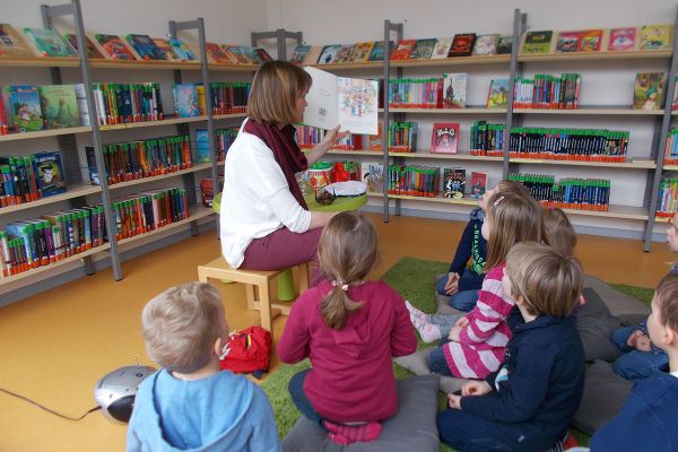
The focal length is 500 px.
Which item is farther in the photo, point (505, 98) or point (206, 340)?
point (505, 98)

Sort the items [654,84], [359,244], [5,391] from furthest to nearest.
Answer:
[654,84] → [5,391] → [359,244]

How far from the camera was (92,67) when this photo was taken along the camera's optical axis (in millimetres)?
3434

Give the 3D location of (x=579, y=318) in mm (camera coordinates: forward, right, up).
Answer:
(2471, 1176, -451)

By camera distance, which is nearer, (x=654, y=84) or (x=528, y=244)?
(x=528, y=244)

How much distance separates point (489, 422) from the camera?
5.52 ft

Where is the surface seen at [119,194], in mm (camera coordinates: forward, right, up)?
(4031, -1757, 248)

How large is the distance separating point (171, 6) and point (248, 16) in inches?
41.2

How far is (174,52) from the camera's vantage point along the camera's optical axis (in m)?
4.11

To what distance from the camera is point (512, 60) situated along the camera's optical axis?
404 cm

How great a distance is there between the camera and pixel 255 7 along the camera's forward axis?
530cm

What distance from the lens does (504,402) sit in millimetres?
1606

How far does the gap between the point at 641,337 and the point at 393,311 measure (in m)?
1.25

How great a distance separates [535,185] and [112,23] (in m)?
3.65

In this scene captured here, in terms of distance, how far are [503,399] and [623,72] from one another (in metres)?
3.52

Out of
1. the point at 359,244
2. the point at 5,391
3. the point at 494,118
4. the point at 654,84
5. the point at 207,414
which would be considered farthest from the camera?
the point at 494,118

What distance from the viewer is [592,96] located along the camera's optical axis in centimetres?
423

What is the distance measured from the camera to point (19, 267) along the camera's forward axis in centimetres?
307

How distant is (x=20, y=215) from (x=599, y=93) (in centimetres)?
450

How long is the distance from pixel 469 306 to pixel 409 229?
1.97 metres

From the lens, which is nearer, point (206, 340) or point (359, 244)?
point (206, 340)

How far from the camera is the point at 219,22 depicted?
4.87m

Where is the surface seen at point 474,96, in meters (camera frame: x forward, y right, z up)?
(4.68, 1.25, 1.20)
